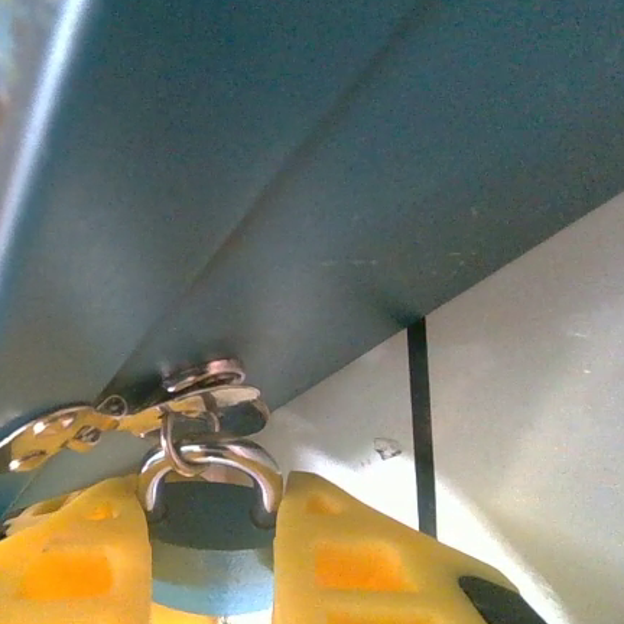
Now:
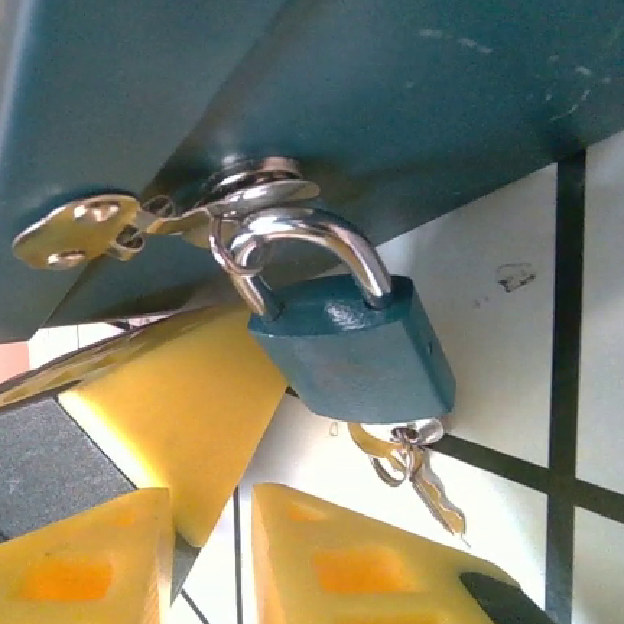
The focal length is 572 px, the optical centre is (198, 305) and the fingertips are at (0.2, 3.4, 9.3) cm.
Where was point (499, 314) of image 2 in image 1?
[378, 475]
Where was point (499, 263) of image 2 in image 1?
[374, 433]
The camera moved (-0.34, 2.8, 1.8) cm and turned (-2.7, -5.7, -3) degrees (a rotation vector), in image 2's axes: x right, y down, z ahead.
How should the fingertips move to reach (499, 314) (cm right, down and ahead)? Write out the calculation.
Match in image 1: (378, 475)
Lens distortion: small
Without the rotation = (378, 475) rotated by (2.7, 5.7, 3) degrees = (431, 462)
Shift in y = 462 - 314 = 148 px
Pixels from centre = 462 - 305 = 157 px
Depth = (focal length * move down - pixels from centre * move ahead) / shift = (572 * 2.8 - 157 * 1.8) / 148 = (1601.6 - 282.6) / 148 = 1319 / 148 = 8.9 cm
Right of the camera = (x - centre x) * depth / focal length = (499 - 198) * 8.9 / 572 = 4.7 cm
Down from the camera = (y - centre y) * depth / focal length = (314 - 305) * 8.9 / 572 = 0.1 cm
Offset = (right, down, depth) - fingertips = (4.7, 0.1, 8.9) - (0.2, 3.4, 9.3) = (4.5, -3.3, -0.4) cm
If I closed now, would that point be between the fingertips? no
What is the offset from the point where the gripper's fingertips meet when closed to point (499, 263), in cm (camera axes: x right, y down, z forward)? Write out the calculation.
Match in image 1: (374, 433)
Lens distortion: small
Without the rotation = (374, 433) rotated by (2.7, 5.7, 3) degrees = (430, 420)
Shift in y = 420 - 263 = 157 px
Pixels from centre = 420 - 305 = 115 px
Depth = (focal length * move down - pixels from centre * move ahead) / shift = (572 * 2.8 - 115 * 1.8) / 157 = (1601.6 - 207) / 157 = 1394.6 / 157 = 8.9 cm
Right of the camera = (x - centre x) * depth / focal length = (499 - 198) * 8.9 / 572 = 4.7 cm
Down from the camera = (y - centre y) * depth / focal length = (263 - 305) * 8.9 / 572 = -0.7 cm
Offset = (right, down, depth) - fingertips = (4.7, -0.7, 8.9) - (0.2, 3.4, 9.3) = (4.5, -4.1, -0.4) cm
If I closed now, would that point be between the fingertips? no
